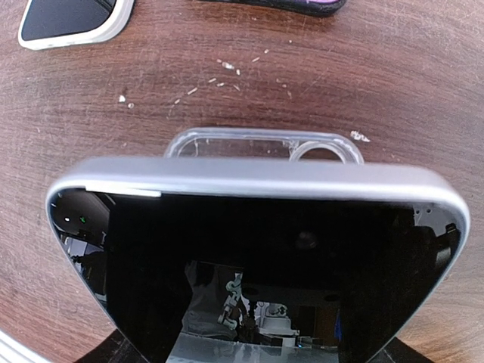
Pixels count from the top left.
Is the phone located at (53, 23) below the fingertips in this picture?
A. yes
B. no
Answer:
B
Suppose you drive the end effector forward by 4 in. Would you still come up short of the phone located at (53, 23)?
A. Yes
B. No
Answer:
B
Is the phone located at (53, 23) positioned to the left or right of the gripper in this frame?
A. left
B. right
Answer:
A
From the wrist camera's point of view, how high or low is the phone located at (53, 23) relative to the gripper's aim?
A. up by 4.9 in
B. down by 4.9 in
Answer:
A
